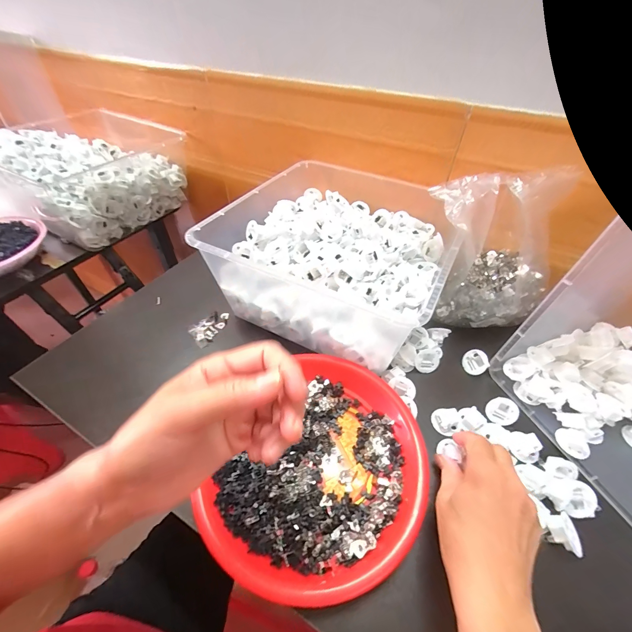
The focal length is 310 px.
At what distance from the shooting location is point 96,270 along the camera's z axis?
4.298 feet

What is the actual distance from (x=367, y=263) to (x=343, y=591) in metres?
0.337

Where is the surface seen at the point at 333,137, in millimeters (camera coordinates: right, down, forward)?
(29, -289, 495)

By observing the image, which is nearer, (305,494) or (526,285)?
(305,494)

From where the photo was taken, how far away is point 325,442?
0.334 m

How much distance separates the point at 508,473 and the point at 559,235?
0.324 metres

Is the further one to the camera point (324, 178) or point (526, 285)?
point (324, 178)

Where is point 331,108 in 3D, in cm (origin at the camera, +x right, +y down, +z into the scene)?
(2.3, -30.6, 45.2)

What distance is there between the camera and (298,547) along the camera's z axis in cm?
26.9

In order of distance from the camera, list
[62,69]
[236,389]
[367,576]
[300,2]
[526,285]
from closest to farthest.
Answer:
[236,389]
[367,576]
[526,285]
[300,2]
[62,69]

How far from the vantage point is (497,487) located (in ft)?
0.787

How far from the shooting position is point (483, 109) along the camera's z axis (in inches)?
15.31

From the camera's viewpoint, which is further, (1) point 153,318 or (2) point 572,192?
(1) point 153,318

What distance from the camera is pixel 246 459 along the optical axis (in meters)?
0.318

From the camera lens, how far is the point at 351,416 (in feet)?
1.192

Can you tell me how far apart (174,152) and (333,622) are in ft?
2.576

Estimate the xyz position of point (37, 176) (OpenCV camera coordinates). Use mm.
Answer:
(-481, -241, 530)

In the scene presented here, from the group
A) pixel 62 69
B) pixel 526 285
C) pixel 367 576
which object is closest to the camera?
pixel 367 576

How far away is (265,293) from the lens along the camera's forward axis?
0.426 meters

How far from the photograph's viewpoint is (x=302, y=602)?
9.35 inches

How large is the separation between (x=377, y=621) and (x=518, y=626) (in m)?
0.108

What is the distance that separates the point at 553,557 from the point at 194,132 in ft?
2.978

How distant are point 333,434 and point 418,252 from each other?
28.7cm
